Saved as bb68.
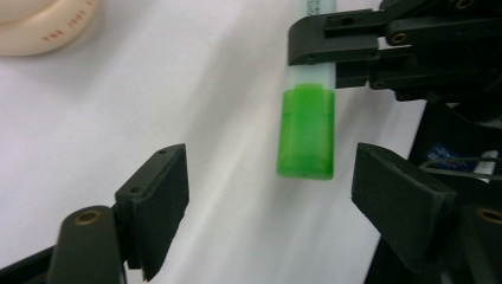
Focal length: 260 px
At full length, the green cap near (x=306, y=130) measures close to 43 mm.
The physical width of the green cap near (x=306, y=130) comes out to 23 mm.
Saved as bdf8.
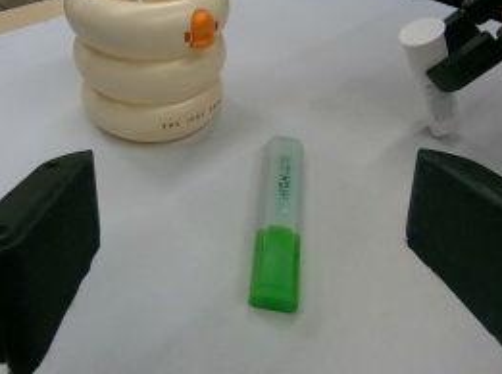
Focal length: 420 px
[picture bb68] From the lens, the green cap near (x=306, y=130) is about 114 mm away.
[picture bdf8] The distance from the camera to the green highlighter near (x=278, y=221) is 232 mm.
